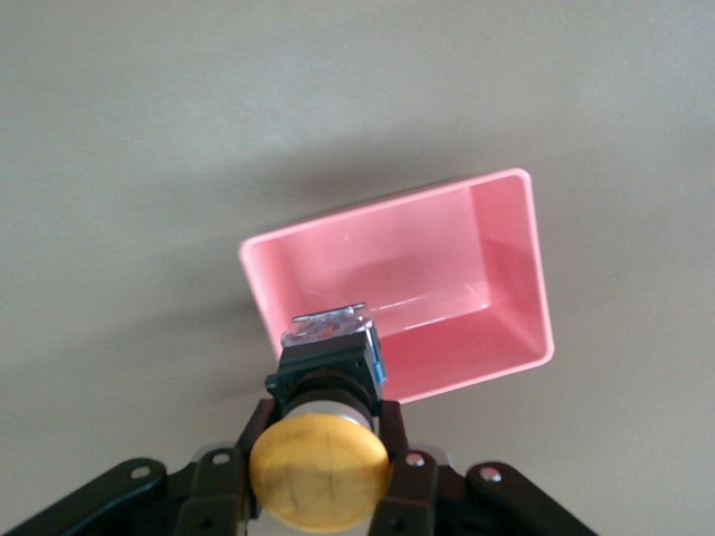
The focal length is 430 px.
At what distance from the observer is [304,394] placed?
0.13 meters

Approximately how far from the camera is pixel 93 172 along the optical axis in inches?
10.16

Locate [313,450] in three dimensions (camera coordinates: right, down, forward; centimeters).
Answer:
(-1.2, 4.7, 11.1)

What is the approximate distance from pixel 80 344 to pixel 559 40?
1.187 ft

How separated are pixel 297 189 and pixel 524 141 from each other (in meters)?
0.15

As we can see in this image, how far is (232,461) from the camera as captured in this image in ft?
0.38

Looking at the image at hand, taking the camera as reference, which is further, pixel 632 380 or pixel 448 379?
pixel 632 380

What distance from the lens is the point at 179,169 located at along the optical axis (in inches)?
10.31

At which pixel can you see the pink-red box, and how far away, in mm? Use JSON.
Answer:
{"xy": [447, 256], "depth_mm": 291}

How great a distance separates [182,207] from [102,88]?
0.259ft

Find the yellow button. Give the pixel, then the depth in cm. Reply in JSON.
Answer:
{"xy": [320, 471], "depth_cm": 11.3}

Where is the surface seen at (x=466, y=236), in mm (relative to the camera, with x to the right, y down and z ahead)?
(71, -22, 288)

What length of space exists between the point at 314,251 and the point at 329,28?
133 mm

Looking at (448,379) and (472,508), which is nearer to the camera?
(472,508)

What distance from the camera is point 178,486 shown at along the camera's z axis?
0.11 meters

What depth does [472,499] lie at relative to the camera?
106 mm

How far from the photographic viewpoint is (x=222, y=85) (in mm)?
252

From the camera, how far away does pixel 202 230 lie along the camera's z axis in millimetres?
272

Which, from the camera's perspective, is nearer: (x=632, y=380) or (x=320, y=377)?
(x=320, y=377)
